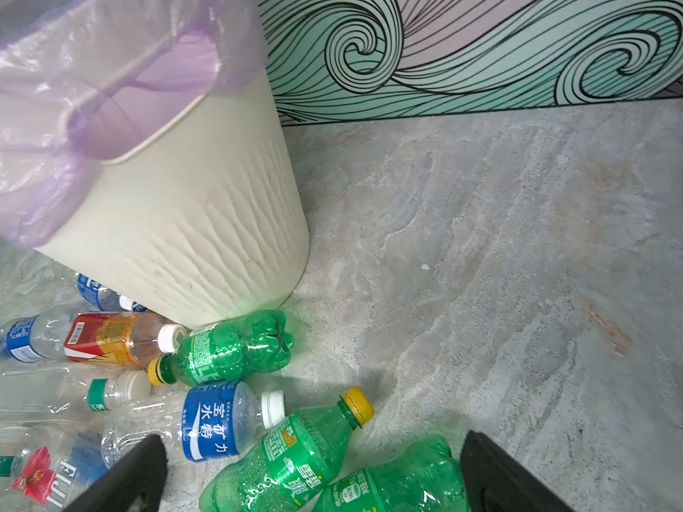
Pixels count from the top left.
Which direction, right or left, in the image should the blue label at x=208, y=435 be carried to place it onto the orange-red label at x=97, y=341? left
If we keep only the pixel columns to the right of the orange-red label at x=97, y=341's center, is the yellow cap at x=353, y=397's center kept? yes
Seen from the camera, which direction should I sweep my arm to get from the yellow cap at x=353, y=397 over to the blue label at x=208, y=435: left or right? left
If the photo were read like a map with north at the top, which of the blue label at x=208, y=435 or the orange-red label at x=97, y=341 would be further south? the blue label
